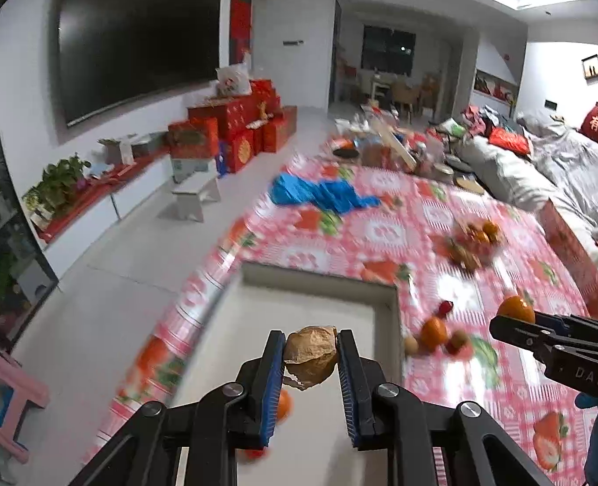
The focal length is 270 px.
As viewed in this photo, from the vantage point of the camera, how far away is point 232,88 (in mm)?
2105

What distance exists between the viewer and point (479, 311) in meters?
0.33

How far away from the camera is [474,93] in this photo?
3.35 meters

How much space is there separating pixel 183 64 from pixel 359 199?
2264 millimetres

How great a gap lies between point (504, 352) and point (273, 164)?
215.1cm

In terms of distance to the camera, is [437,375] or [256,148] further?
[256,148]

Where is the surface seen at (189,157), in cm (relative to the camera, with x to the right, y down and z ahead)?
(-79.8, -63.5, 180.9)

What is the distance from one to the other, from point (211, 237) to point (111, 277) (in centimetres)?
57.8

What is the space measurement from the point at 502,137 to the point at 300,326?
2619 mm

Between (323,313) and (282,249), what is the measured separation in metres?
0.14

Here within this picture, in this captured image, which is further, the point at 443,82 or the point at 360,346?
the point at 443,82

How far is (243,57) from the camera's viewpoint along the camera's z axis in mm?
2925

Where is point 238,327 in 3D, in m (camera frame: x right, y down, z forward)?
(-0.073, 0.101, 0.310)

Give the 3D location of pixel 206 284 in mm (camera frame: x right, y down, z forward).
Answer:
(-124, 54, 348)

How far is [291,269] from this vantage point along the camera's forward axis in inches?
13.81

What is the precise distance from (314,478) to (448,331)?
0.25 m

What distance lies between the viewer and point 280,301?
0.34m

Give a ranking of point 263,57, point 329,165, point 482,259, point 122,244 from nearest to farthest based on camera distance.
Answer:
point 482,259, point 329,165, point 122,244, point 263,57

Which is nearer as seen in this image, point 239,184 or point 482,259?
point 482,259

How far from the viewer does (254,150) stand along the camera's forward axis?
7.556 ft

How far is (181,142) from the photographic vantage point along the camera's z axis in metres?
1.74

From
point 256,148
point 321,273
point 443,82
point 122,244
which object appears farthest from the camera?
point 443,82

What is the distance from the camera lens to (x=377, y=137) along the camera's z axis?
92.4 cm
